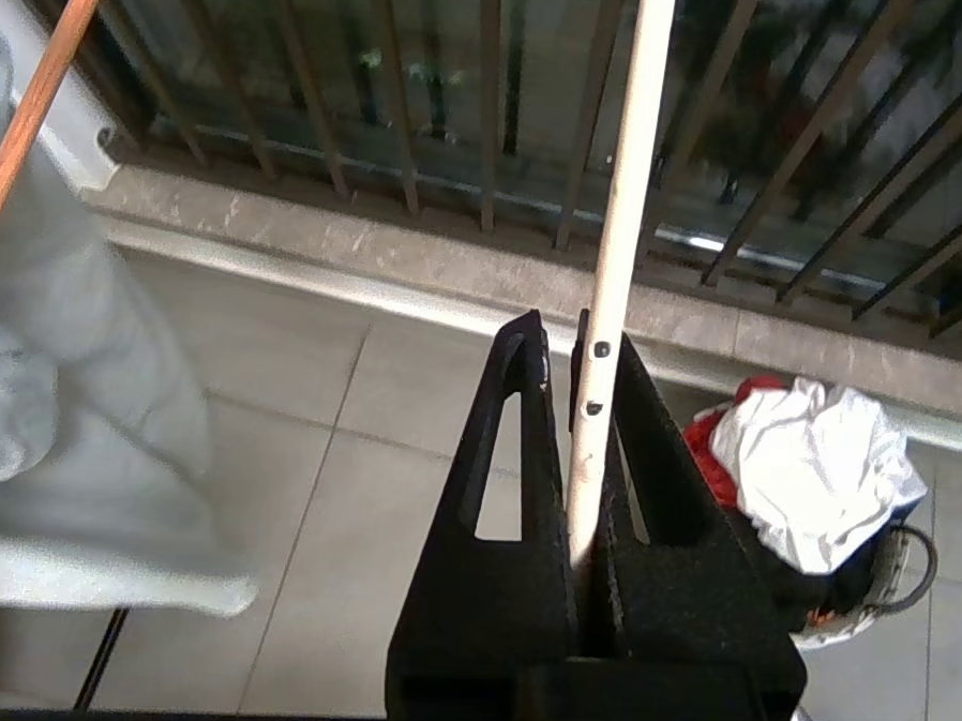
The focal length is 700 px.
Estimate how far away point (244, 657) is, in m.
1.28
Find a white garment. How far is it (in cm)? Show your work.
Pixel: (808, 447)
Edges: (753, 391), (872, 535)
Span in the image = √((872 - 753)² + (535 - 391)²) = 187 px
Physical span ≈ 25.6 cm
Depth = focal length × physical span / span in the image = 700 × 25.6 / 187 = 95.8 cm
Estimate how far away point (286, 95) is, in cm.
100.4
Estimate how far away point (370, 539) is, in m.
1.34
